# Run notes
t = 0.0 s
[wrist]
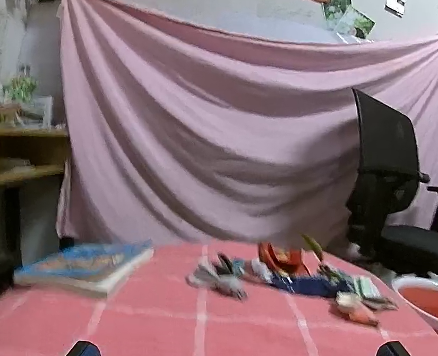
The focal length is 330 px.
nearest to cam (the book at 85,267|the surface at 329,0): book at 85,267
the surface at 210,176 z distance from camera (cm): 126
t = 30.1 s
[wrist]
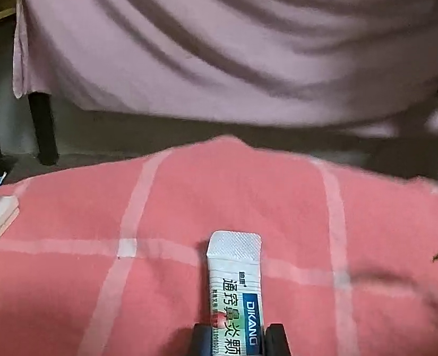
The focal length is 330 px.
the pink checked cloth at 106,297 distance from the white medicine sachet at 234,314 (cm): 5
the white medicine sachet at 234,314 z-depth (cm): 12
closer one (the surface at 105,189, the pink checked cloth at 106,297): pink checked cloth at 106,297
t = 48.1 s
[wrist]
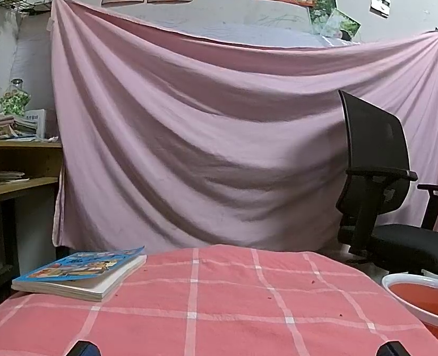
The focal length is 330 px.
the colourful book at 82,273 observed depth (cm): 40
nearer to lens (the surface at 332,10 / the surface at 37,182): surface at 37,182
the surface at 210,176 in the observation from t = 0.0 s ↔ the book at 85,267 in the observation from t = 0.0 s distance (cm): 88
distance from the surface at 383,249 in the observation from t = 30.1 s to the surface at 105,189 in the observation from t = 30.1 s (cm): 16
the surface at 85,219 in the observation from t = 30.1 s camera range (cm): 16
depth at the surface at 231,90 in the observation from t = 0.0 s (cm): 126
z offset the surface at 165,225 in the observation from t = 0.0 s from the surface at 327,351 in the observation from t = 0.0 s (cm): 98
